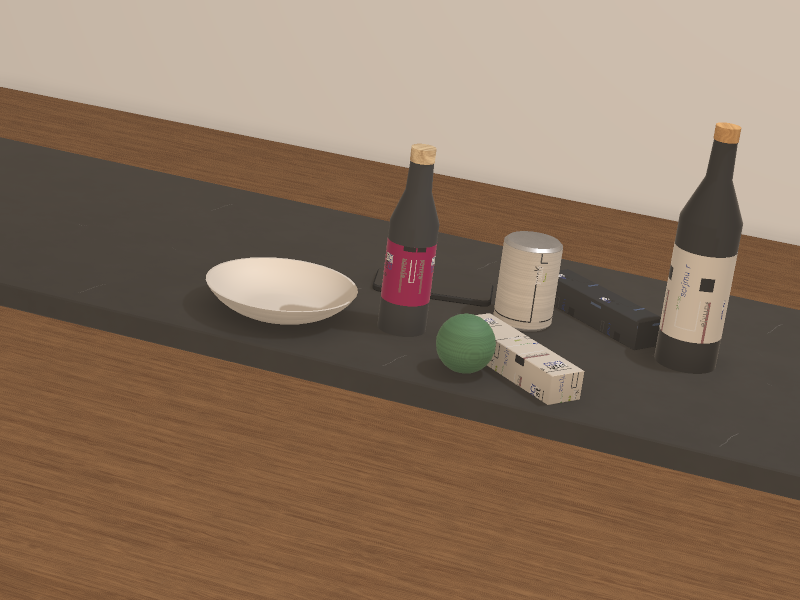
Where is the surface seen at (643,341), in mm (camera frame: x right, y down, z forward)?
(302, 52, 2240)

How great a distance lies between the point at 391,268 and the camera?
216.8 cm

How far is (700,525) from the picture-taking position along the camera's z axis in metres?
3.76

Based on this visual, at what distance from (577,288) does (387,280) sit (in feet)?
0.92

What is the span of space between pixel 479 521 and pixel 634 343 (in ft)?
4.88

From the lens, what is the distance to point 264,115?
19.937ft

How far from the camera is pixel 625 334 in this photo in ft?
7.37

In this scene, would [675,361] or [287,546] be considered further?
[287,546]

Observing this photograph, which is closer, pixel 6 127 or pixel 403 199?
pixel 403 199

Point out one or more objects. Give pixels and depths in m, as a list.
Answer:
- box (606, 311): 2.269 m

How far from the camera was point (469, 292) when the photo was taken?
2.34m

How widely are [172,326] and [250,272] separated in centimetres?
17.0

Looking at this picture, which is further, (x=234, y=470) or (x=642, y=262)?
(x=642, y=262)

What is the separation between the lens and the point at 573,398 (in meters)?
2.06

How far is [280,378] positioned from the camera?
4.22 m

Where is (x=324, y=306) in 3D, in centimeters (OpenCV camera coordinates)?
(-9.4, 0.8, 223.6)

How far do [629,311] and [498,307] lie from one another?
0.16m

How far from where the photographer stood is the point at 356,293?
7.243ft
